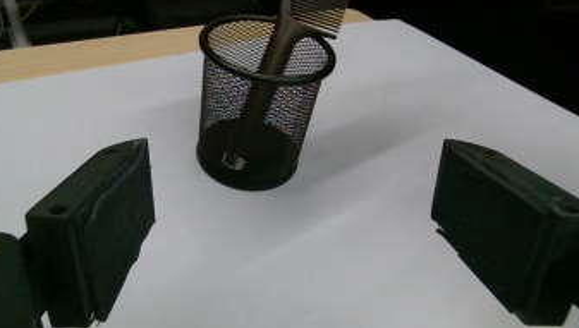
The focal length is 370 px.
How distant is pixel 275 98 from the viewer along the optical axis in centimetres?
22.2

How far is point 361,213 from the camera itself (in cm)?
28.3

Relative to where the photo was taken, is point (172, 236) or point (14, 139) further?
point (14, 139)

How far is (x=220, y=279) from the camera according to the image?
0.219m

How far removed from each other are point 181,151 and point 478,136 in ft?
1.003

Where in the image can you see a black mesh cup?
[253,115]

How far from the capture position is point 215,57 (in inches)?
8.44

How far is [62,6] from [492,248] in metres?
2.137

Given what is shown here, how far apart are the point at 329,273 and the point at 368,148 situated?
0.467ft

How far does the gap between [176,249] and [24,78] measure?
264 millimetres

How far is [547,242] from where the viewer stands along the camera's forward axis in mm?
73

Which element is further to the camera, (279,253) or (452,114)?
(452,114)

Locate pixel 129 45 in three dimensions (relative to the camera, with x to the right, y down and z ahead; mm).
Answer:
(-190, -141, 427)

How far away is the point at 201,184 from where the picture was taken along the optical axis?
270 millimetres

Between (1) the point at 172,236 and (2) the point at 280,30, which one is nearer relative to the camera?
(1) the point at 172,236

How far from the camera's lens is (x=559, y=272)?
74 millimetres

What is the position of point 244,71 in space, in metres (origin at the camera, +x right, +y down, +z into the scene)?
(-0.025, -0.053, 0.209)

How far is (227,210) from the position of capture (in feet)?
0.843
